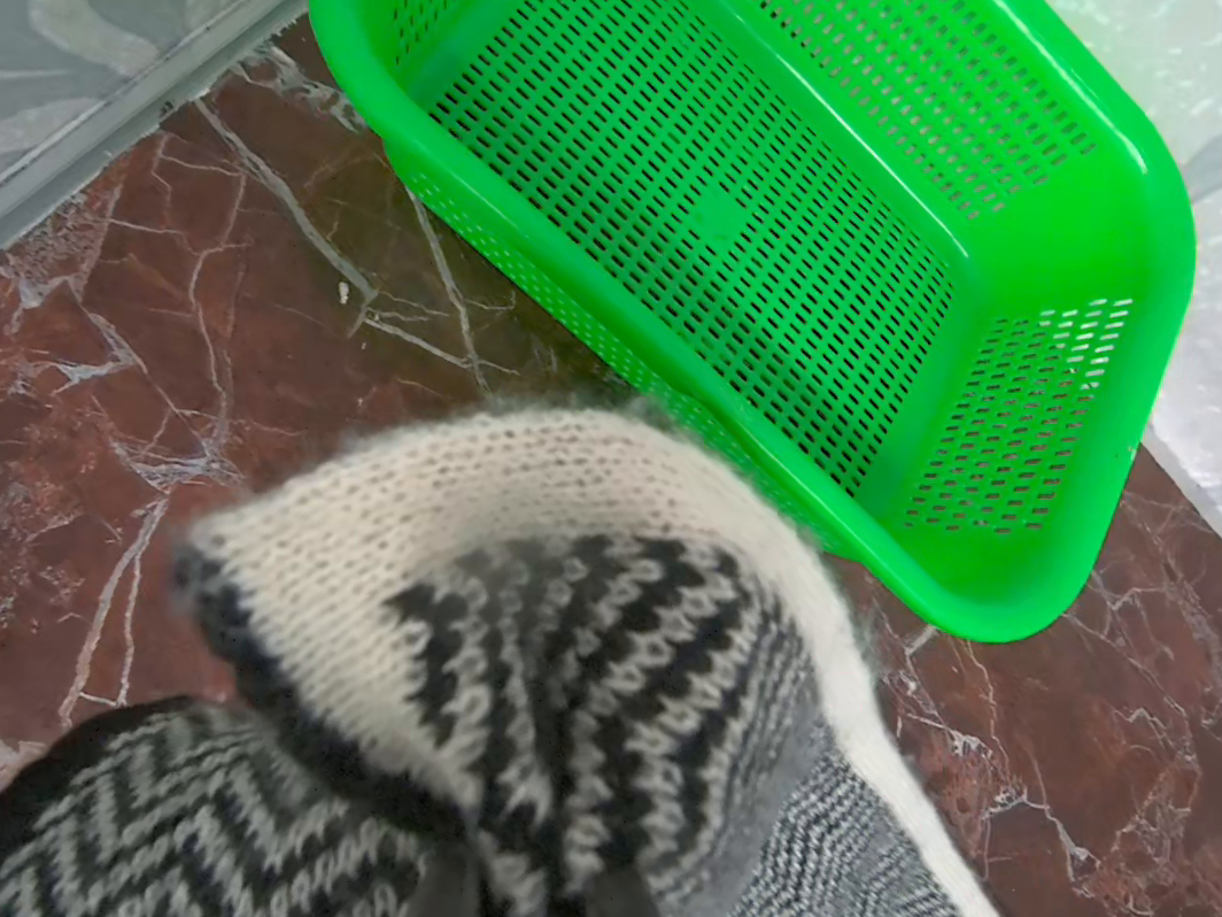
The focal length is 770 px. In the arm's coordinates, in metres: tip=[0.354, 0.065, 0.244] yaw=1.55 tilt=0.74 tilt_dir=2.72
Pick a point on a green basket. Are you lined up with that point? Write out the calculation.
Green basket: at (688, 47)
Going straight down, the gripper lands at: (534, 876)
Error right in the picture ~ 0.161 m
Error up in the picture ~ 0.297 m
Picture right, in the arm's axes = (cos(yaw), sin(yaw)) = (cos(1.55), sin(1.55)) = (0.021, 1.000)
Picture up, in the arm's axes = (-sin(yaw), cos(yaw)) = (-1.000, 0.021)
Move = error right * picture right + error up * picture up = 0.161 * (0.021, 1.000) + 0.297 * (-1.000, 0.021) = (-0.294, 0.167) m
Target = tip + move = (0.354, 0.065) + (-0.294, 0.167) = (0.060, 0.232) m
Length of the move = sqrt((-0.294)**2 + 0.167**2) = 0.338 m
Lined up (within 0.02 m)? 0.338 >= 0.02, so no
